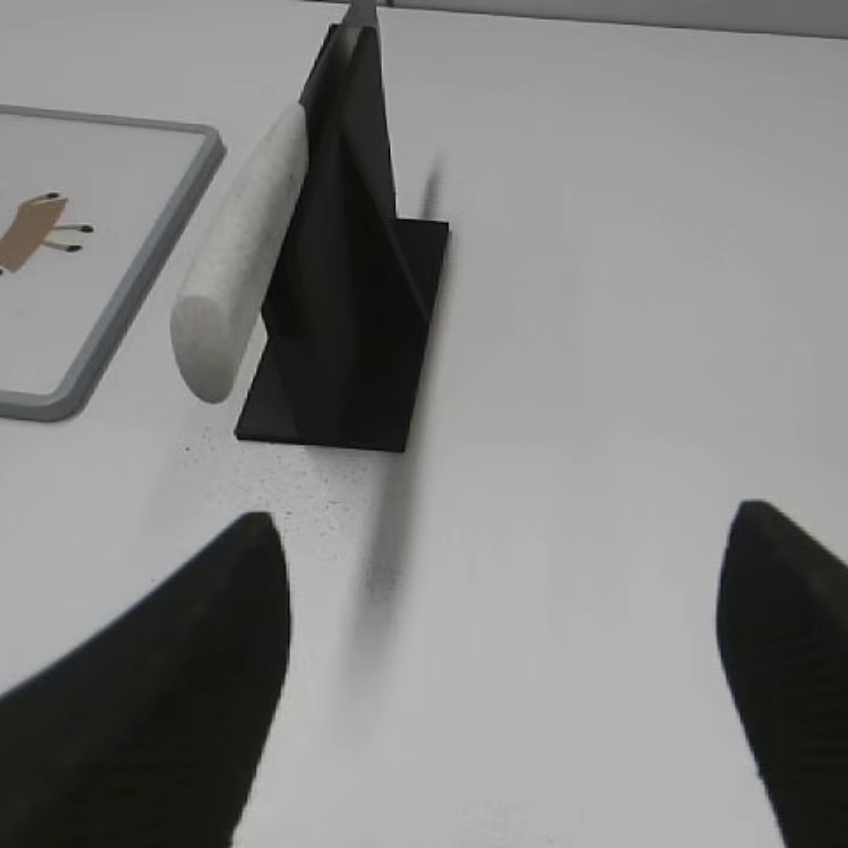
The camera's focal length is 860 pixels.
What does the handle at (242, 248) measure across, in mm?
~25 mm
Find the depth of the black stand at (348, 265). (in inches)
~15.1 in
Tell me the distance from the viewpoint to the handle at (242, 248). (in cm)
~26.8 cm
